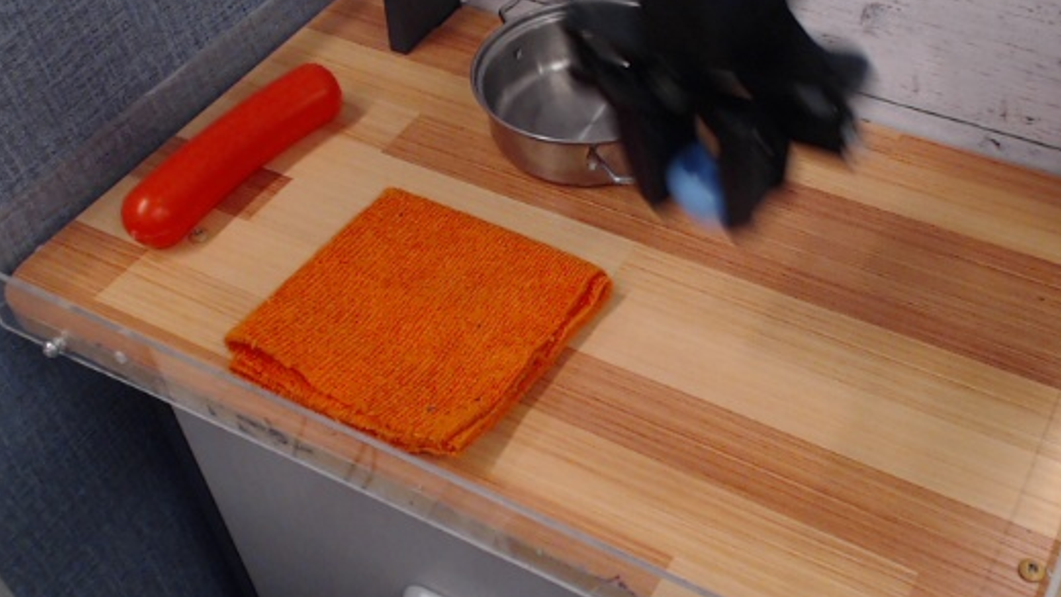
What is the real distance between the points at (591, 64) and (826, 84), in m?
0.09
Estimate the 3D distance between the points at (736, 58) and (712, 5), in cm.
1.7
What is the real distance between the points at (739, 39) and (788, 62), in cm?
1.8
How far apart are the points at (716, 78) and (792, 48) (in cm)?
3.2
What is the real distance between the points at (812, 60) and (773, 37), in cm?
1.6
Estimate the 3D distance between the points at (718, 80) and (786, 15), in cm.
2.8
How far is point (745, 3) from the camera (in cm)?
35.0
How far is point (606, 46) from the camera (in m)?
0.39
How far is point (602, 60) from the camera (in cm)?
38.4
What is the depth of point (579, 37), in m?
0.39
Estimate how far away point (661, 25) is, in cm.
34.9
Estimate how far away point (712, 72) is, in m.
0.37
